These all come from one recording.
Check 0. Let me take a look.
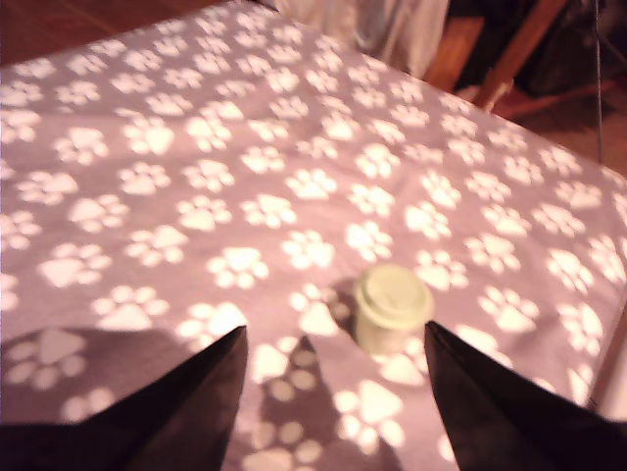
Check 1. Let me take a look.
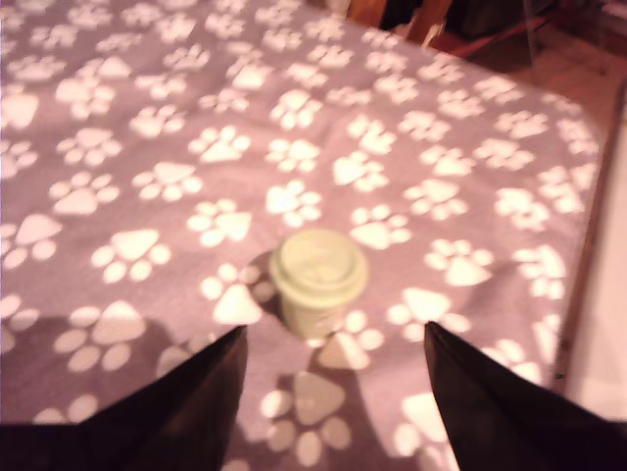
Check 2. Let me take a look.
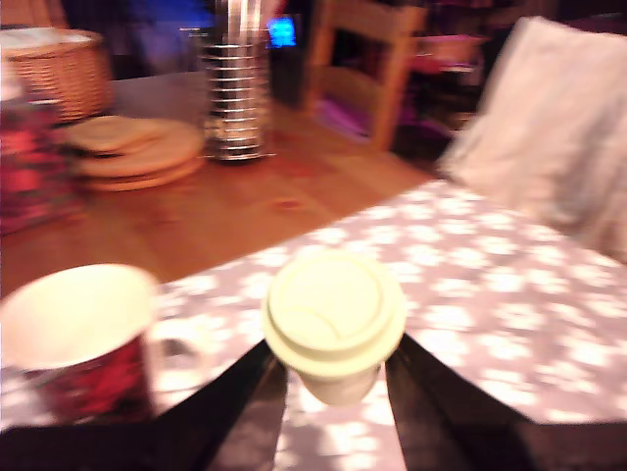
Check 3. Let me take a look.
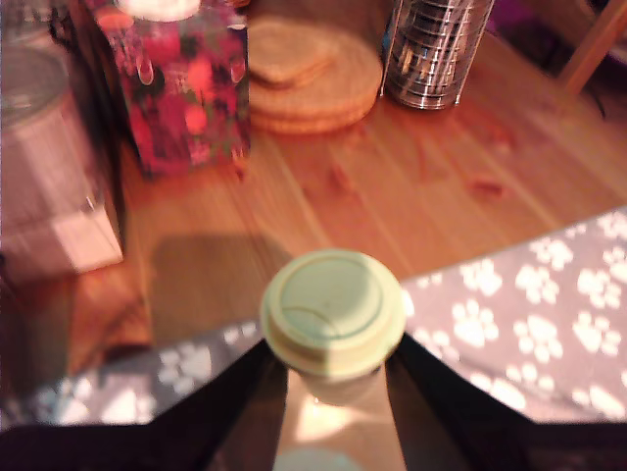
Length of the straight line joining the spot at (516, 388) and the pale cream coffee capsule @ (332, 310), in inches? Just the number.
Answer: 8.4
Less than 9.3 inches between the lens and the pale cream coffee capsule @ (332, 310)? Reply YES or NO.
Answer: YES
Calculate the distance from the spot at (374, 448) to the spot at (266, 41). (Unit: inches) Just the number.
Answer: 15.3
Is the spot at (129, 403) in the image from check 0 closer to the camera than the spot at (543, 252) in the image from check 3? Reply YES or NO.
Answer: YES
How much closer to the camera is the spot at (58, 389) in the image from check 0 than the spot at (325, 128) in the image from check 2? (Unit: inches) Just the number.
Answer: 21.1
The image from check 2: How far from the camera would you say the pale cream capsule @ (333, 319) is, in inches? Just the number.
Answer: 4.0
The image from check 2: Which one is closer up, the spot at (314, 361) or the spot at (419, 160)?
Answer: spot at (314, 361)
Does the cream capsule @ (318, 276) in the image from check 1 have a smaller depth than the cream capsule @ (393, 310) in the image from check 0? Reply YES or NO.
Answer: YES
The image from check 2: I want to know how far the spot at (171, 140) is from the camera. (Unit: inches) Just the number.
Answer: 22.9
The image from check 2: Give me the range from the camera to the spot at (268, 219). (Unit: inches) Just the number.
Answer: 19.0
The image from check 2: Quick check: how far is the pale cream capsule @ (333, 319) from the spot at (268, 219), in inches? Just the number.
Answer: 15.3
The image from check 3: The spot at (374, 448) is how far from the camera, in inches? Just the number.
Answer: 9.6
